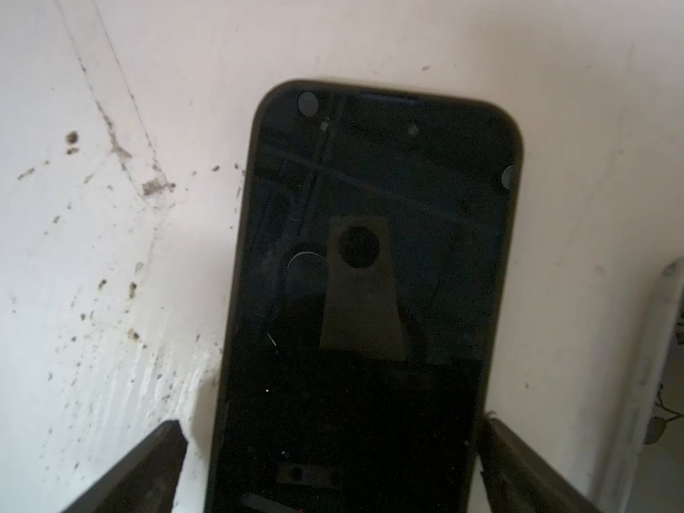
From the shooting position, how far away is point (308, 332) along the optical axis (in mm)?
96

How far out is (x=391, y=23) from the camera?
0.100 m

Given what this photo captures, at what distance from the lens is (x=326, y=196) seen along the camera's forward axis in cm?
9.5

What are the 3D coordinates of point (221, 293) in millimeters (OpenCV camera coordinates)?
(-39, 11, 103)

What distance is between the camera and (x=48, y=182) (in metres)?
0.103

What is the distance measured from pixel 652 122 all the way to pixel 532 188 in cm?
3.8

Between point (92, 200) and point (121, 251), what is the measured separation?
18 mm

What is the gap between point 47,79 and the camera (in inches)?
4.03

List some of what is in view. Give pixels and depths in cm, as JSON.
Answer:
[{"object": "black phone", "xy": [360, 300], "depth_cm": 9.5}]

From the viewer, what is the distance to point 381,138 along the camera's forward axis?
94 millimetres

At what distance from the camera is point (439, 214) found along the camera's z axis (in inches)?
3.70

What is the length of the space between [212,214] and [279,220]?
2.5 centimetres

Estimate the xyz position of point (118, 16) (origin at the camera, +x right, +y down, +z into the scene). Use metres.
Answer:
(-0.073, -0.073, 0.101)

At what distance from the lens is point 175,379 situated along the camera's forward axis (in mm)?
103

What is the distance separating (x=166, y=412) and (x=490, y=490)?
100mm
